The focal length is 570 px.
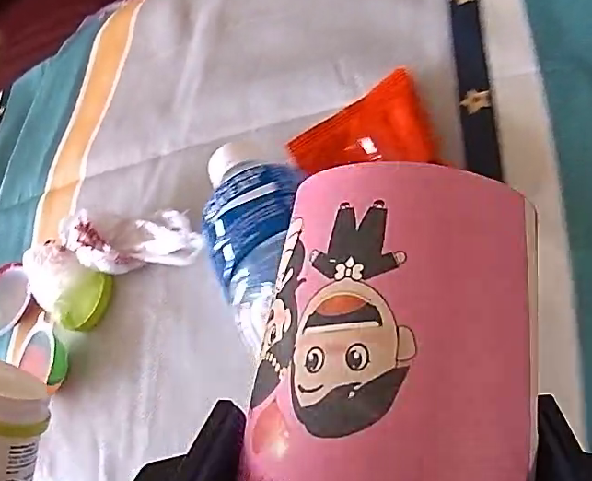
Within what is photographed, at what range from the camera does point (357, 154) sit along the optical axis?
30.6cm

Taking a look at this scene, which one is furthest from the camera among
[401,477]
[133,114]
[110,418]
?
[133,114]

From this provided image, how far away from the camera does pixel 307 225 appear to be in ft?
0.367

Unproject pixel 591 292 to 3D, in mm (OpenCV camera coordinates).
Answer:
(126, 22, 219)

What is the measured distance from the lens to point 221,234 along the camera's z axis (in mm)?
259

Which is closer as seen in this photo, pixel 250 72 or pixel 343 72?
pixel 343 72

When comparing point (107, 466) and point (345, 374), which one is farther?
point (107, 466)

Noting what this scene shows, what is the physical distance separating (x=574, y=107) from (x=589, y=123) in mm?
13

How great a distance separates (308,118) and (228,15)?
165 millimetres

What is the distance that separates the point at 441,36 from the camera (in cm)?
32.0

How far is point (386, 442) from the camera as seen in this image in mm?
86

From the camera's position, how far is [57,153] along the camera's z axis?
1.621 feet

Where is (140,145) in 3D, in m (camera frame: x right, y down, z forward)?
(-0.122, -0.074, 0.427)

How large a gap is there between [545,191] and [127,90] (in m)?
0.369

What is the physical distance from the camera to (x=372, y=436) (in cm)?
8.7

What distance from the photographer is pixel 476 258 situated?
0.322ft

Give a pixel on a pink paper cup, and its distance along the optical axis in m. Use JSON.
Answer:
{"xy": [394, 404], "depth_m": 0.088}

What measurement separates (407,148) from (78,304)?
0.246m
